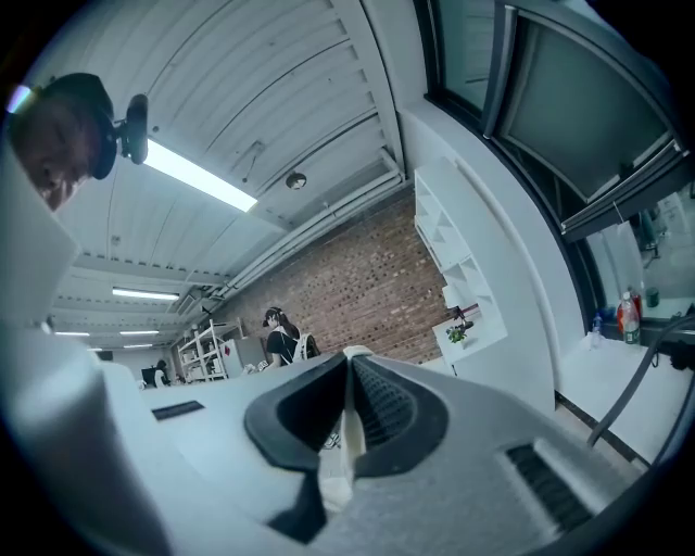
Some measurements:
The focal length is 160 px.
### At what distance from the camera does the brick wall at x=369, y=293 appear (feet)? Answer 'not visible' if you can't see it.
Approximately 6.9ft.

